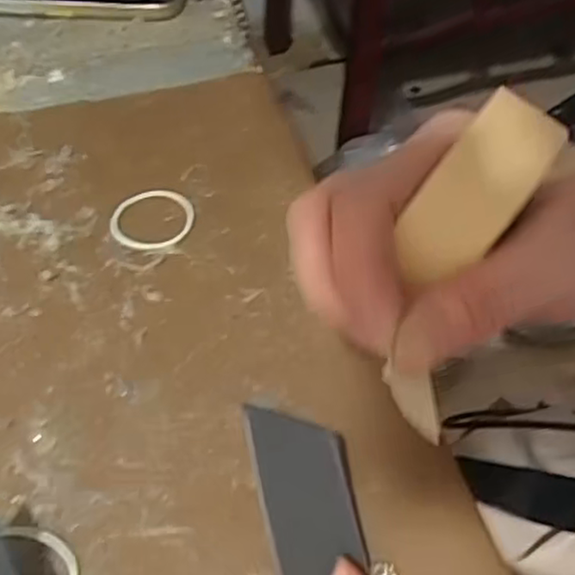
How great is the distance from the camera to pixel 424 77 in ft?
5.365

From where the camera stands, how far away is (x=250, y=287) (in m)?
0.311

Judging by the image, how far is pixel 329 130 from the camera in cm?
171.0

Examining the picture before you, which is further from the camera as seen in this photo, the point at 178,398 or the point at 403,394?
the point at 178,398

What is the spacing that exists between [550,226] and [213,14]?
13.11 inches

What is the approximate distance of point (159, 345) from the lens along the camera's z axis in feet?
0.943

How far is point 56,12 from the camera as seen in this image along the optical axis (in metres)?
0.461

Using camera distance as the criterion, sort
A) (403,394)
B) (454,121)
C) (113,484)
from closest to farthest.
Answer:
(403,394) < (454,121) < (113,484)

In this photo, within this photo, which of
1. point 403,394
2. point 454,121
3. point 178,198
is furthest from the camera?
point 178,198

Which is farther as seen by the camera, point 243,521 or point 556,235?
point 243,521

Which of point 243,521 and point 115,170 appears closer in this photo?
point 243,521

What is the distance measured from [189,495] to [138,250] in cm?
13.0

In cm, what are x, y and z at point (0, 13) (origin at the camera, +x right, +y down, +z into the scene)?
(-20.0, -19.0, 46.4)

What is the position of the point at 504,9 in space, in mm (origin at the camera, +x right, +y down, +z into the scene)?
(356, -462, 1245)

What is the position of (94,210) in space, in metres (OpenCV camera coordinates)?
(-0.099, -0.039, 0.340)

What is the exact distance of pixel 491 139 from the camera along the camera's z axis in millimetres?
207

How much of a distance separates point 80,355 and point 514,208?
17.9 cm

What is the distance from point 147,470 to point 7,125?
23.8cm

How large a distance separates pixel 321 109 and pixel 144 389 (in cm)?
149.3

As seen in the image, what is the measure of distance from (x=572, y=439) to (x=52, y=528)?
32.7 cm

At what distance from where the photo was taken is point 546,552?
14.26 inches

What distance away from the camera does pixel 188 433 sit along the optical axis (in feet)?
0.860

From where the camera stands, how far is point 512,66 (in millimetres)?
1644
